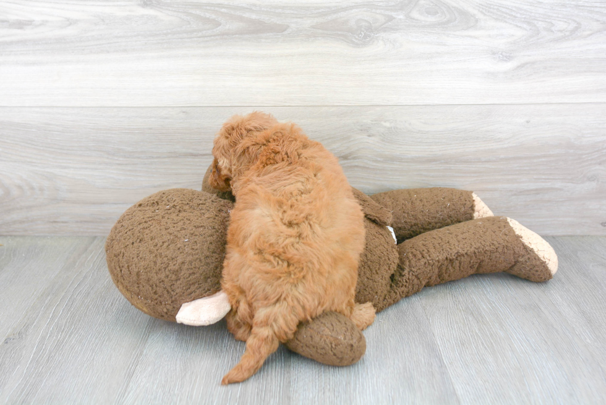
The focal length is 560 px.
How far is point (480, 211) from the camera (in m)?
0.893
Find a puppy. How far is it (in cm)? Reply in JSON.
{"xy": [284, 234], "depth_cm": 65.3}
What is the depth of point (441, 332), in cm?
74.3
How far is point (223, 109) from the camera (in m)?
0.891
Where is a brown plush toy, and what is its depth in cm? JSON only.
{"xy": [390, 258], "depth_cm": 78.6}
